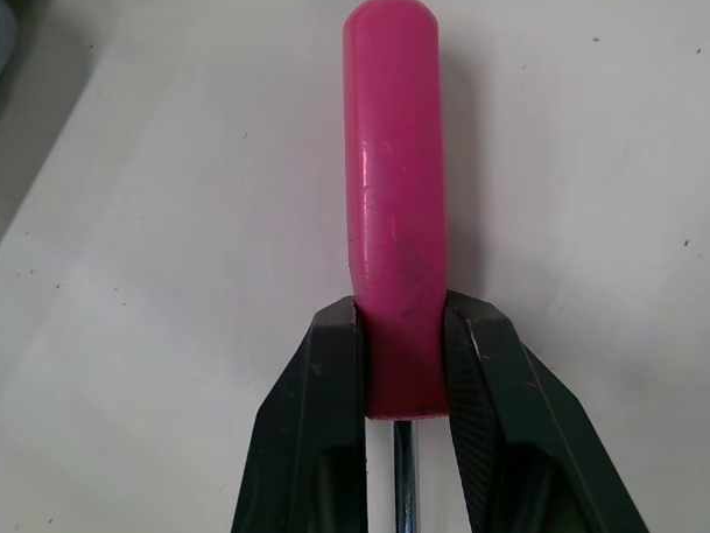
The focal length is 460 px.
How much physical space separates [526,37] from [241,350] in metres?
0.097

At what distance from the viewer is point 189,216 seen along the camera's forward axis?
4.36 inches

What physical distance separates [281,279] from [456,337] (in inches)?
1.75

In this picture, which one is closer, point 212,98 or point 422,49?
point 422,49

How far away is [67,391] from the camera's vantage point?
11.0 centimetres

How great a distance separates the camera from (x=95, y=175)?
0.372 feet

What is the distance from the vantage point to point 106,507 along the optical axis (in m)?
0.106

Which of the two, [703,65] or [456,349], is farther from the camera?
[703,65]

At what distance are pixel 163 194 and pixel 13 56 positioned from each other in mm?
53

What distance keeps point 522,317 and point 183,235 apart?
0.266 feet

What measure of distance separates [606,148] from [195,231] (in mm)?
97

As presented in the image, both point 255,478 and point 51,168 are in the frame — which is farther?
point 51,168

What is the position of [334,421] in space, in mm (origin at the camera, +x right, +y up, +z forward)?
(-3, -21, 62)

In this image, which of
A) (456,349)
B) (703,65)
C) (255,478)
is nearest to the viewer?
(255,478)

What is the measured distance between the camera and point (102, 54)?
11.5cm

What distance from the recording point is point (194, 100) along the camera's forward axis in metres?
0.113

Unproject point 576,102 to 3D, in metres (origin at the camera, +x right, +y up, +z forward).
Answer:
(0.050, 0.037, 0.103)

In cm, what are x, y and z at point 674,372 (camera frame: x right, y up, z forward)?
(6.9, -2.3, 9.6)

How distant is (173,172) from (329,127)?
4.0 cm

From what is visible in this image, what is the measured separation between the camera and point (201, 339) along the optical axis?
4.24 inches

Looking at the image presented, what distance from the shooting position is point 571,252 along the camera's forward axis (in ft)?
0.330

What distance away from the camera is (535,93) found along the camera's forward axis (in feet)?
0.339

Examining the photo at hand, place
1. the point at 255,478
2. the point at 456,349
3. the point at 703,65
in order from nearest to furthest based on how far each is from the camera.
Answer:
the point at 255,478 → the point at 456,349 → the point at 703,65
